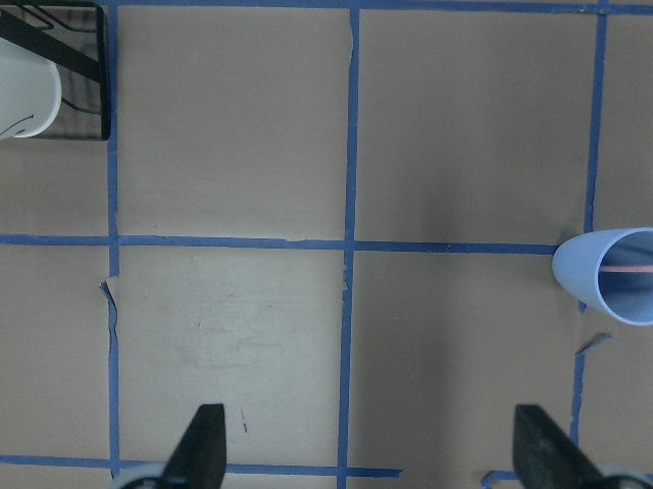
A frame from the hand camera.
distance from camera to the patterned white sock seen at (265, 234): not found
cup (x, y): (610, 275)
